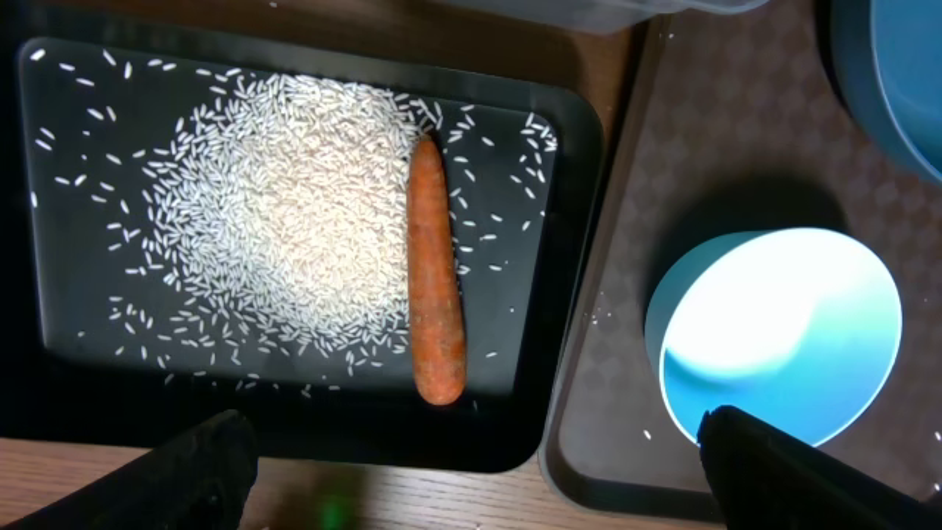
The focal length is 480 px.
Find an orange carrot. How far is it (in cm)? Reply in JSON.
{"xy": [434, 273], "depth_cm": 22.6}
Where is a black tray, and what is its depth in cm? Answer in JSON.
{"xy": [89, 367], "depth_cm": 24.7}
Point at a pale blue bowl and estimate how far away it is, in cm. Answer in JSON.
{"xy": [779, 331], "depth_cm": 26.9}
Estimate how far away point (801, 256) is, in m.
0.244
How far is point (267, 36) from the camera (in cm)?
21.6
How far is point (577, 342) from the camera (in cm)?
26.5
